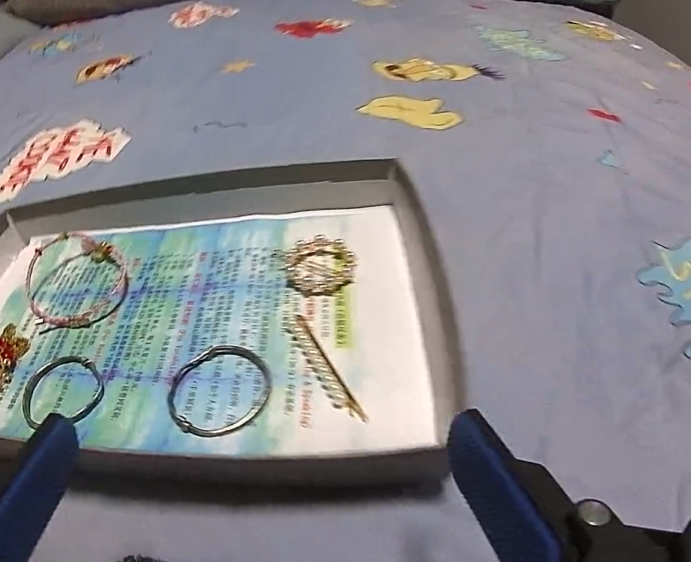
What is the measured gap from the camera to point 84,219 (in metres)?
0.29

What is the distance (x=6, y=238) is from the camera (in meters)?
0.28

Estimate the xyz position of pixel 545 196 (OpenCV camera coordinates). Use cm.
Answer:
(15.0, -6.2, 31.9)

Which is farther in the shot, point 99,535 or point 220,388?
point 220,388

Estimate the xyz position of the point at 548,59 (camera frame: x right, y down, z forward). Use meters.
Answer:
(0.309, -0.315, 0.576)

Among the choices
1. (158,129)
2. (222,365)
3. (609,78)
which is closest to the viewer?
(222,365)

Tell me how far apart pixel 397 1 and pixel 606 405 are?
0.90 meters

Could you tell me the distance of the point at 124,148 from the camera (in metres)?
0.40

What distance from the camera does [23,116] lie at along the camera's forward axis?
1.640 feet

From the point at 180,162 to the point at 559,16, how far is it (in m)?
0.91

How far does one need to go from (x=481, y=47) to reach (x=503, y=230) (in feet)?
1.46

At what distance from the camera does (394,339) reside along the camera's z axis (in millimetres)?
223

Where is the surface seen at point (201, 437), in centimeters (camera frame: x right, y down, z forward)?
(-6.0, 6.8, 18.4)

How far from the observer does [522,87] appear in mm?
486

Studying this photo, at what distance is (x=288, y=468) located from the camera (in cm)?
15.0

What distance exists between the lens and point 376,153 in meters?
0.36

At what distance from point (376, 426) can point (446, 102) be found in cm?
36.2

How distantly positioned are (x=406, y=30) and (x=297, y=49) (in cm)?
19.7

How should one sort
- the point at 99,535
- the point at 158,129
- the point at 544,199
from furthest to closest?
the point at 158,129
the point at 544,199
the point at 99,535

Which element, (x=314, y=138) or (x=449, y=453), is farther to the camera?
(x=314, y=138)

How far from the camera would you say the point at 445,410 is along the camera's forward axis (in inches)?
7.21

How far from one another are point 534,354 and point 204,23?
2.748 feet

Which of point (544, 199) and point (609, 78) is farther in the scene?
point (609, 78)
